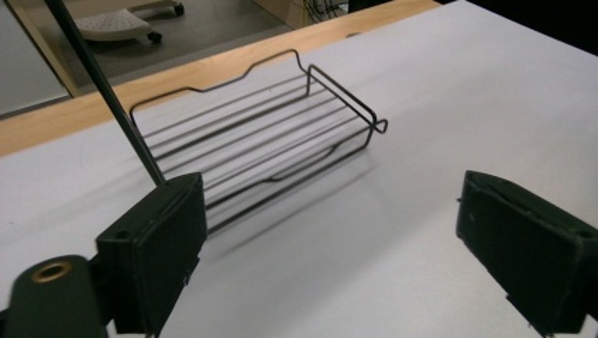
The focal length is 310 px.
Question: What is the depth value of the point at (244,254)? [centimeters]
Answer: 25.0

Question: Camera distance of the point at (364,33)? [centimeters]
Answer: 49.7

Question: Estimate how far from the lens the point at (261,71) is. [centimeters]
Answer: 41.8

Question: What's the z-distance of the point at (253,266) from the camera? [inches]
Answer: 9.6

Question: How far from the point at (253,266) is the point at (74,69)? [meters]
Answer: 1.660

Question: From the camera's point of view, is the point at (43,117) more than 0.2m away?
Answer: Yes

